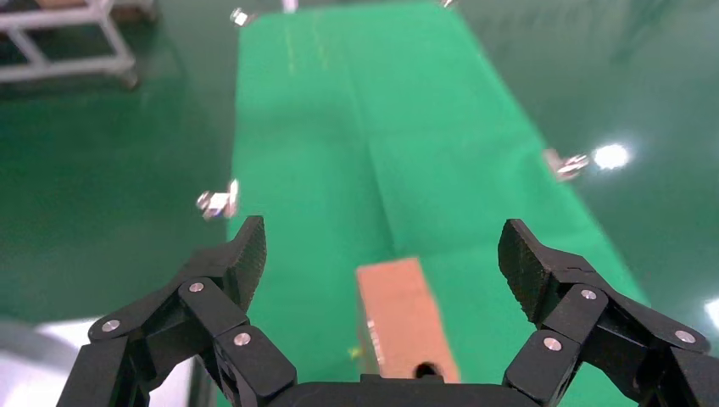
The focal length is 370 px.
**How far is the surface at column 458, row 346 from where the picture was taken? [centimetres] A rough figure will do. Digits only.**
49

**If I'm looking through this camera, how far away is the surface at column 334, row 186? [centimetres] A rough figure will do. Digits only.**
67

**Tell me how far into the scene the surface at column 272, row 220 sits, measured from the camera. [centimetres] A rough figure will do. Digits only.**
64

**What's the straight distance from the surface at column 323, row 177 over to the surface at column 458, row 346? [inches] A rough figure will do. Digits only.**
15

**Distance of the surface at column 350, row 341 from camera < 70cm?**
yes

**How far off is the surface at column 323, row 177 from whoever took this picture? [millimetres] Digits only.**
689

